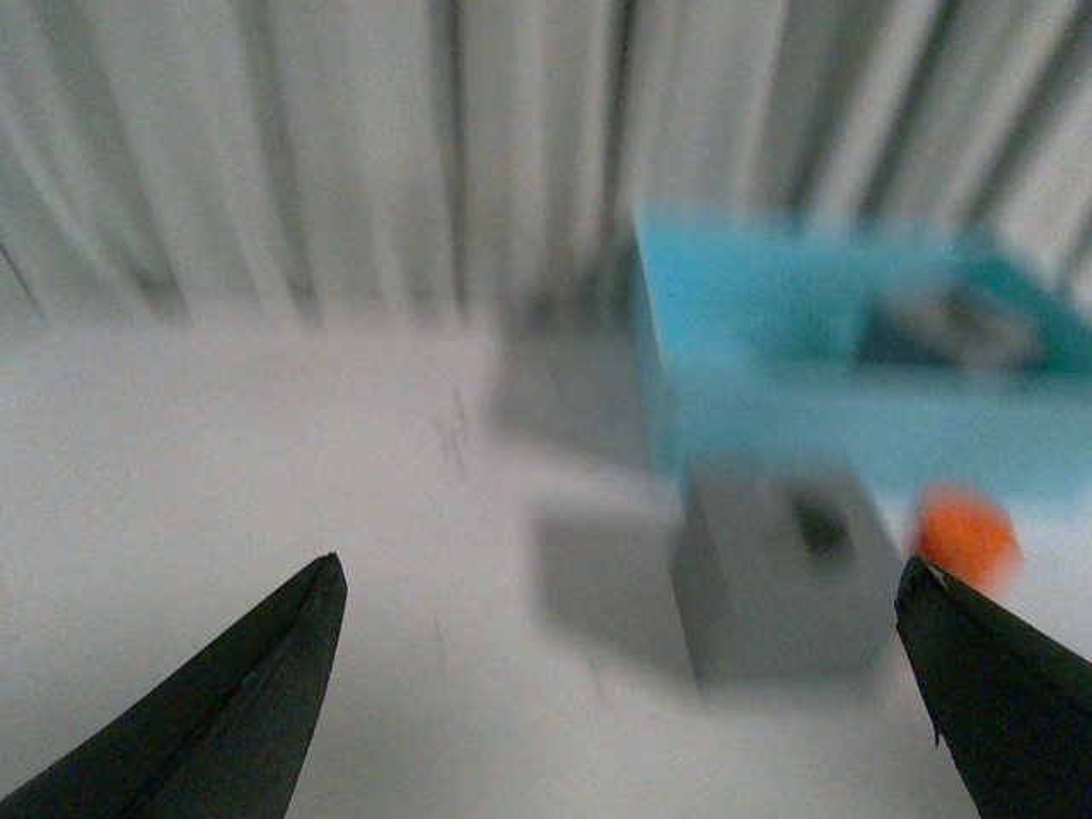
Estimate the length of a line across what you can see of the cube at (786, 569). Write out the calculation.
Physical span ≈ 10.8 cm
Endpoints: (782, 684), (790, 468)
Span in the image = √((790 - 782)² + (684 - 468)²) = 216 px
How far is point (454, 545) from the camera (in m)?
0.417
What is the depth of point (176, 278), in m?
0.602
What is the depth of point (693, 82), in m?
0.500
